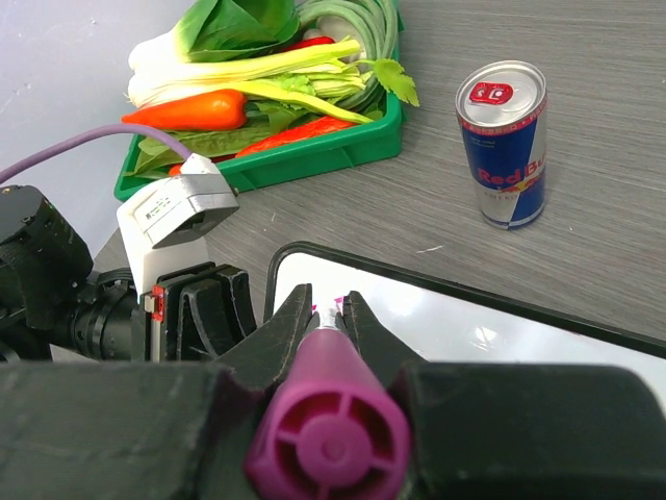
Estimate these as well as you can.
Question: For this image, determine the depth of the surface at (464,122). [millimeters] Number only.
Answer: 242

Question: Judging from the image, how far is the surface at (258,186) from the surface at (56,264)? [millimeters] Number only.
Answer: 266

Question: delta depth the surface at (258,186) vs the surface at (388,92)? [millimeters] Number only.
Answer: 106

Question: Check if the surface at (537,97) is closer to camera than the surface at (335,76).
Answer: Yes

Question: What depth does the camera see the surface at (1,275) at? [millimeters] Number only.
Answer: 217

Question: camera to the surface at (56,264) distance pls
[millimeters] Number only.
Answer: 233

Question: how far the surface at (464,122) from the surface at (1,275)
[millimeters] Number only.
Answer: 273

